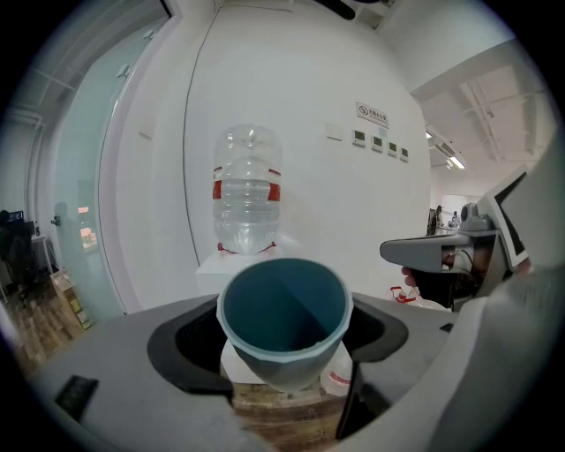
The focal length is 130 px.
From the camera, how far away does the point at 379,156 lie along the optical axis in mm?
665

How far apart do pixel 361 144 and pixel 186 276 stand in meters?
1.255

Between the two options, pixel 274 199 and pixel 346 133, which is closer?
pixel 274 199

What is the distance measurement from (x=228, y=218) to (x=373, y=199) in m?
0.791

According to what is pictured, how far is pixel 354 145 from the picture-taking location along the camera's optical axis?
2.094ft

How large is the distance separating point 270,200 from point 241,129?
0.253 metres

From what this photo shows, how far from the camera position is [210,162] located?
559 mm

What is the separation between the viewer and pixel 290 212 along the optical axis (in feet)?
2.153

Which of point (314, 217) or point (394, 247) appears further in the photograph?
point (314, 217)

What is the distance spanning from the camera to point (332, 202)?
0.674 m

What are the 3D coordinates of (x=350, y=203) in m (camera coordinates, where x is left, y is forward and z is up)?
(-0.370, 0.687, 0.125)

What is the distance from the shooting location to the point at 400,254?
12.1 cm

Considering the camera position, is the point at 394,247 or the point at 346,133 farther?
the point at 346,133

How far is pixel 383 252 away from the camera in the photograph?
147 millimetres

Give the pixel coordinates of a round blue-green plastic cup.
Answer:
[282,309]

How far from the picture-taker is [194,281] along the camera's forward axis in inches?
24.99

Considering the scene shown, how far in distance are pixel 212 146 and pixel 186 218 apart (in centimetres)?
37.5

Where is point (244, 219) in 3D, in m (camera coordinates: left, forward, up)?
(0.114, 0.390, 0.020)
